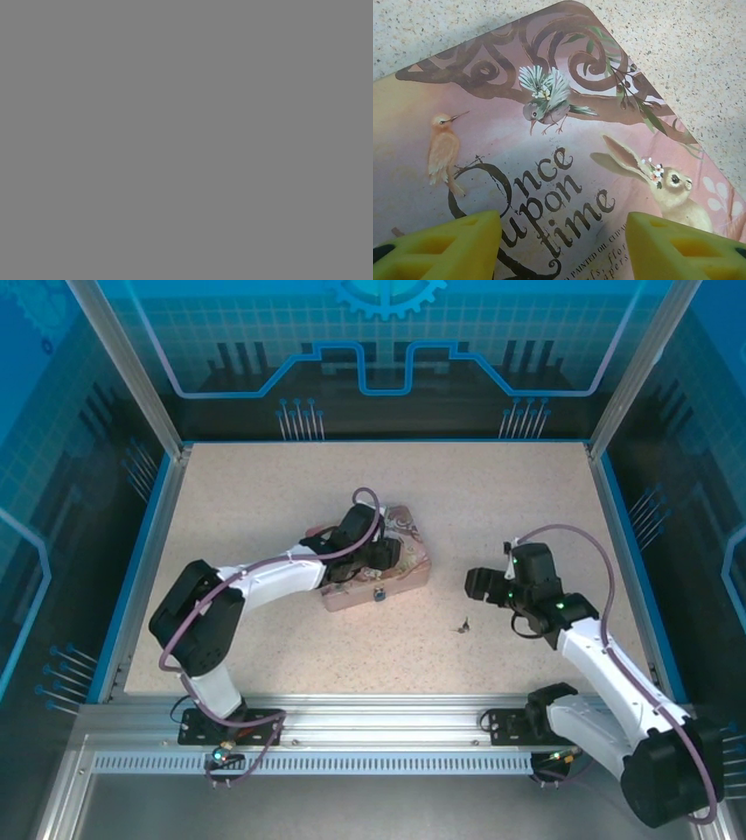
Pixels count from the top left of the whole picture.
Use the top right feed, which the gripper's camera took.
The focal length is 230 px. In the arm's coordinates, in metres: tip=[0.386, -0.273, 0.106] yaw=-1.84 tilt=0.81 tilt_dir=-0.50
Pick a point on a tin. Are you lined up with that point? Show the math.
Tin: at (548, 146)
Going straight down, the gripper lands at: (558, 222)
Error right in the image ≈ -0.005 m
Error up in the image ≈ 0.035 m
Image right, in the arm's axes = (cos(yaw), sin(yaw)) = (cos(-1.84), sin(-1.84)) = (-0.266, -0.964)
Image up, in the arm's axes = (-sin(yaw), cos(yaw)) = (0.964, -0.266)
Move = error right * image right + error up * image up = -0.005 * (-0.266, -0.964) + 0.035 * (0.964, -0.266) = (0.035, -0.004) m
Target = tip + move = (0.386, -0.273) + (0.035, -0.004) = (0.421, -0.277) m
Distance to move = sqrt(0.035^2 + (-0.004)^2) = 0.035 m
Lined up (within 0.02 m)? 0.035 >= 0.02, so no
